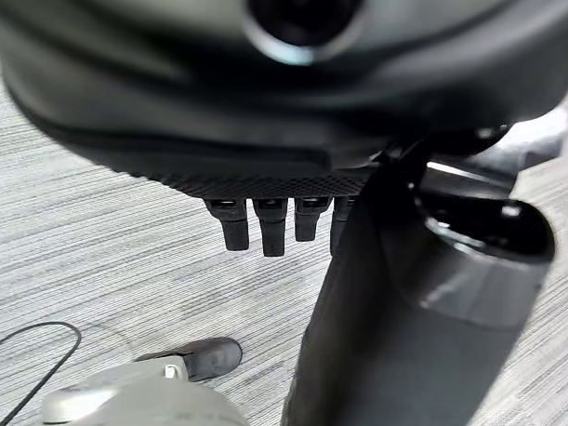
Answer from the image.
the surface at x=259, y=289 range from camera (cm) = 59.3
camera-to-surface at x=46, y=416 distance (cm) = 20.0
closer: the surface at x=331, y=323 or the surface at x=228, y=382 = surface at x=331, y=323
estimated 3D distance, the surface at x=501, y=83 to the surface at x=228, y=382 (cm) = 62.7
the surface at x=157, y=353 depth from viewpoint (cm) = 53.2
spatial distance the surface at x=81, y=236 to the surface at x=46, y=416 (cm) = 42.8
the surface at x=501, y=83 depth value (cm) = 5.0
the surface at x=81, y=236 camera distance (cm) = 55.5
